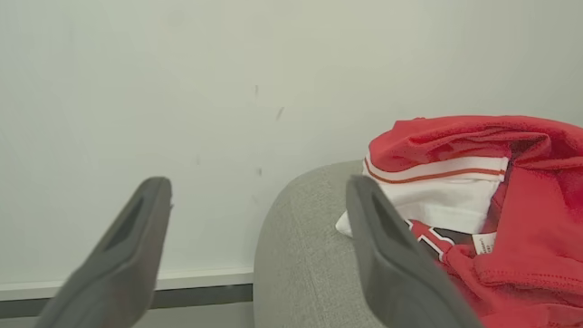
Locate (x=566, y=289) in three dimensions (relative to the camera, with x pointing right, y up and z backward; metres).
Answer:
(0.163, -0.075, -0.259)

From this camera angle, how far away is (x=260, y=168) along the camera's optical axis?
2.167 feet

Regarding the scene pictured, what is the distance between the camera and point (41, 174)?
617 mm

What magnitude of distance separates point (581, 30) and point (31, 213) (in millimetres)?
849

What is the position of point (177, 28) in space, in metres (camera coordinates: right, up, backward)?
(-0.146, 0.175, -0.563)

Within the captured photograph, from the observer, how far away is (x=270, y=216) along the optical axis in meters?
0.505

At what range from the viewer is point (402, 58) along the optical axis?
61.9cm

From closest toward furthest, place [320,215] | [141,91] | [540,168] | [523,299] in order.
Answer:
[523,299] < [540,168] < [320,215] < [141,91]

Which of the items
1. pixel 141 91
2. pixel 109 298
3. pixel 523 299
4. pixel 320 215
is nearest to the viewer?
pixel 109 298

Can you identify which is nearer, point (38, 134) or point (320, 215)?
point (320, 215)

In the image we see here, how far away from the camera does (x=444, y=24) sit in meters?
0.606

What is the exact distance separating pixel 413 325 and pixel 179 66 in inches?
22.04

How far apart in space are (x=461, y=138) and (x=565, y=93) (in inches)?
17.98

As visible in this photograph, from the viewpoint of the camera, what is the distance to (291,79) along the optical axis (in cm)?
61.0

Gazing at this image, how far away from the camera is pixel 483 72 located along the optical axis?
0.642 meters

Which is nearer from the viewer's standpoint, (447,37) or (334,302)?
(334,302)

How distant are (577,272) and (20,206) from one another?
68.5cm

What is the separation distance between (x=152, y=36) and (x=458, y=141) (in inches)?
16.11

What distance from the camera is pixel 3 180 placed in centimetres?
61.3

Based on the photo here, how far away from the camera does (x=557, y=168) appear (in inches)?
12.39

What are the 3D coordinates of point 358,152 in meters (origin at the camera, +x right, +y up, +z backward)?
(0.103, 0.017, -0.672)

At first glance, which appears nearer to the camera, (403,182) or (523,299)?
(523,299)

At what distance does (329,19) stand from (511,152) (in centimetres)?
33.3
